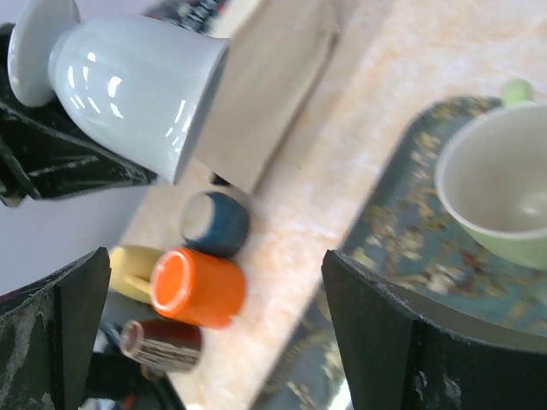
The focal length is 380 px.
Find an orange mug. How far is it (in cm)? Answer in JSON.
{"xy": [199, 283], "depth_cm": 42.2}
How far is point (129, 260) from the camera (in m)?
0.50
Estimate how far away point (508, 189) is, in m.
0.27
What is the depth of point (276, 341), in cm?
40.4
